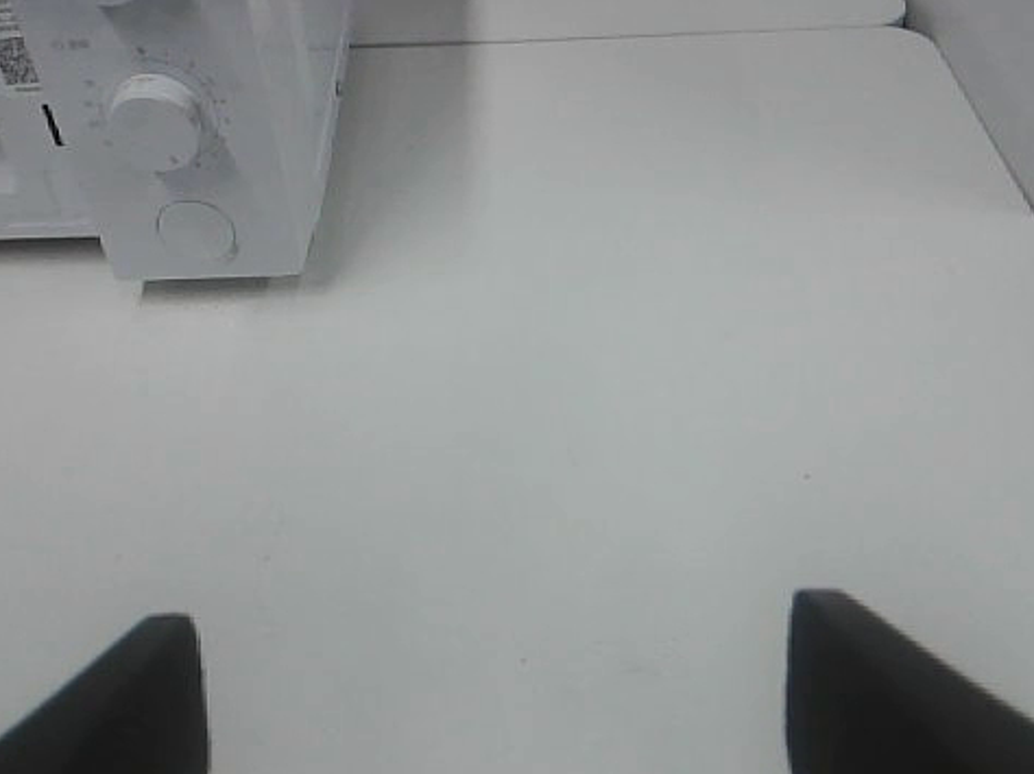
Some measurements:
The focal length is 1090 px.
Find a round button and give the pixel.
(199, 230)
